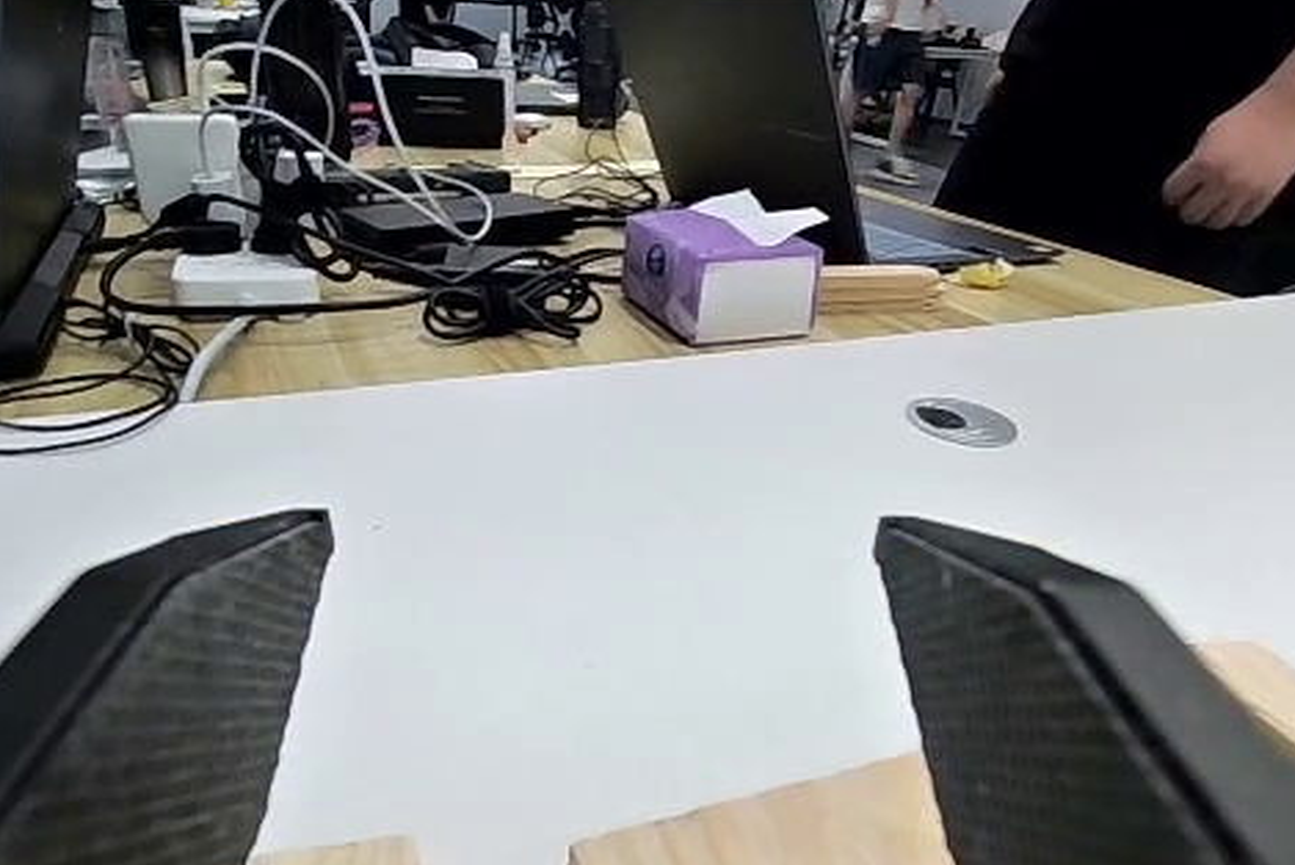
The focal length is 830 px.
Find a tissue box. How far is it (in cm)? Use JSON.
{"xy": [699, 277], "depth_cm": 55.4}
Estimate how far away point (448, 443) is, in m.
0.429
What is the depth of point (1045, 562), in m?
0.075
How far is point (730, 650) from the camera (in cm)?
30.1
